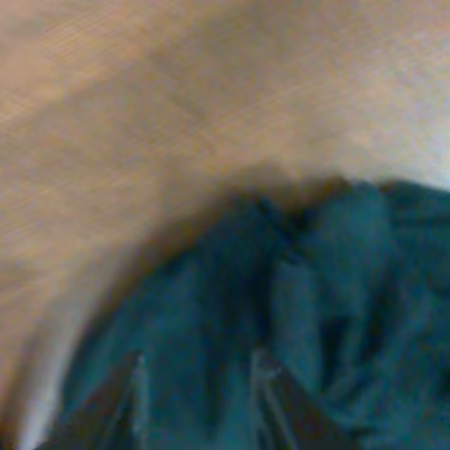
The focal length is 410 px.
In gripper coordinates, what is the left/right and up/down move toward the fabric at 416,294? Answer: right 113 millimeters, down 53 millimeters
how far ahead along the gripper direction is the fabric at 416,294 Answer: approximately 103 millimeters
